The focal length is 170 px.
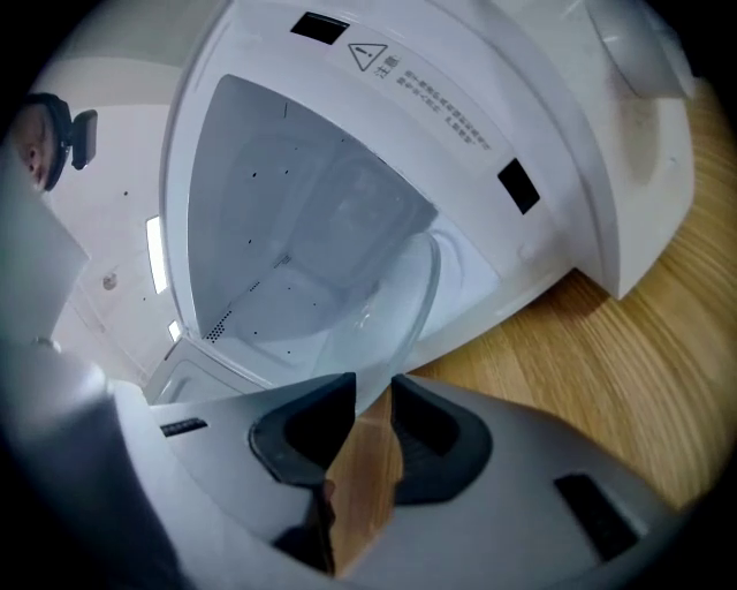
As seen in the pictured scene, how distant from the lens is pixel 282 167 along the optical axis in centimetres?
16.8

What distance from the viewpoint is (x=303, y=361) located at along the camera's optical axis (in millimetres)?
263

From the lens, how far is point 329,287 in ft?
1.285

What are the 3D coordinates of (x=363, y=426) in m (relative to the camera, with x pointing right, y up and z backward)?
(-0.011, -0.154, -0.167)

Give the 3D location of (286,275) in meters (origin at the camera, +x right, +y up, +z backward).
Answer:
(-0.183, 0.031, -0.343)

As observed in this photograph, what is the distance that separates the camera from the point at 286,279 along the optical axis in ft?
1.114

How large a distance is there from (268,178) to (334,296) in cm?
26.9

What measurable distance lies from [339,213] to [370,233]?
0.220 feet

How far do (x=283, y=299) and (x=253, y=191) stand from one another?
0.207 metres

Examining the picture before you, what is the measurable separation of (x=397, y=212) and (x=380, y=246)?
0.072m

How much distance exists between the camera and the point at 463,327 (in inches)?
4.24

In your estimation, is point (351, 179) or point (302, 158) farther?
point (351, 179)

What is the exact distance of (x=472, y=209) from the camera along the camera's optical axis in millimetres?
61

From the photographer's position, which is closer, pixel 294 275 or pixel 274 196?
pixel 274 196

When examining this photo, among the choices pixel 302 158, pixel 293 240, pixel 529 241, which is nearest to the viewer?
pixel 529 241

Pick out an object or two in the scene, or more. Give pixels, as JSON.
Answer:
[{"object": "clear glass turntable plate", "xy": [396, 271]}]

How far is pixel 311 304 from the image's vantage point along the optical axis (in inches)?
13.82

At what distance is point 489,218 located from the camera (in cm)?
6.2
